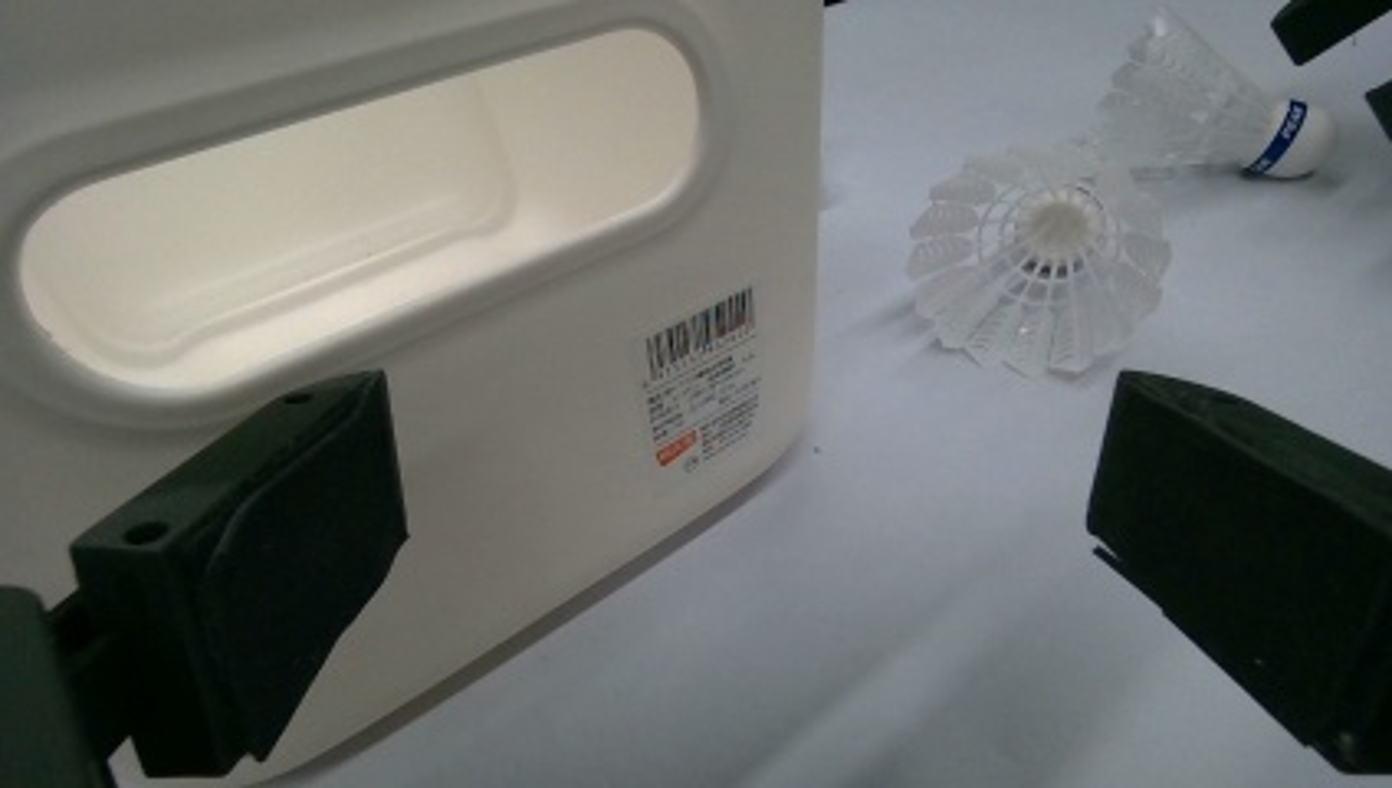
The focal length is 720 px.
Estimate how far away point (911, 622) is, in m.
0.15
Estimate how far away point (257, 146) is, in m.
0.28
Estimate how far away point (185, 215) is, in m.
0.27
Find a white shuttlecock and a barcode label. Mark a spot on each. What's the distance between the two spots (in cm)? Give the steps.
White shuttlecock: at (1042, 254), depth ~ 19.4 cm
Barcode label: at (717, 323), depth ~ 13.7 cm
Difference in the image plane ~ 9.4 cm
Depth difference = 19.4 - 13.7 = 5.7 cm
Distance = sqrt(difference in the image plane**2 + depth difference**2) = sqrt(9.4**2 + 5.7**2) = 11.0 cm
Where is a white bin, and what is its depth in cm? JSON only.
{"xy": [461, 192], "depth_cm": 32.1}
